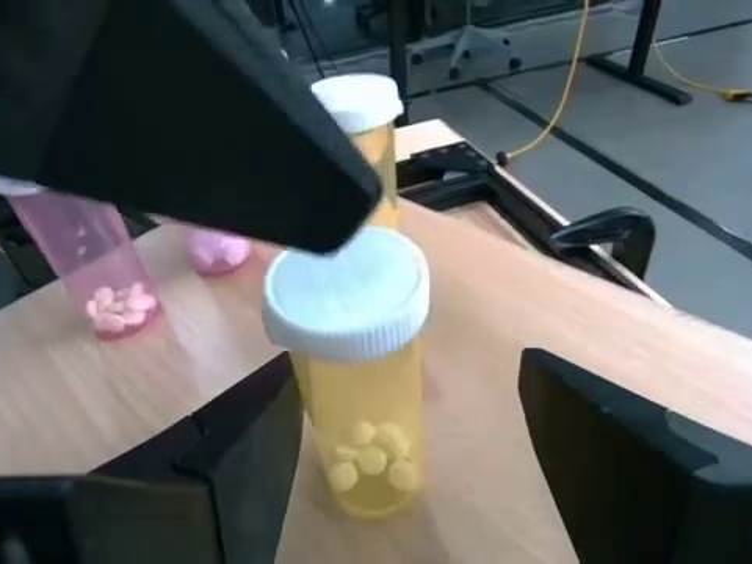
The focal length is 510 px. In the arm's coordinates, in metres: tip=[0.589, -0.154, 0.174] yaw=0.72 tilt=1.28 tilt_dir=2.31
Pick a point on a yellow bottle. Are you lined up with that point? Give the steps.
Yellow bottle: at (348, 384)
Where the gripper would land if lowered straight down: (424, 437)
Gap right in the picture ≈ -0.013 m
Gap up in the picture ≈ -0.018 m (measured in the arm's xy plane; from this camera angle, the point appears above the landing spot)
Picture right, in the arm's axes = (cos(yaw), sin(yaw)) = (cos(0.72), sin(0.72)) = (0.752, 0.659)
Picture up, in the arm's axes = (-sin(yaw), cos(yaw)) = (-0.659, 0.752)
Move = gap right × picture right + gap up × picture up = -0.013 × (0.752, 0.659) + (-0.018) × (-0.659, 0.752) = (0.002, -0.022) m
Target = tip + move = (0.589, -0.154) + (0.002, -0.022) = (0.591, -0.176) m
Length of the move = √(0.002² + (-0.022)²) = 0.022 m
Lined up (within 0.02 m)? 0.022 ≥ 0.02, so no
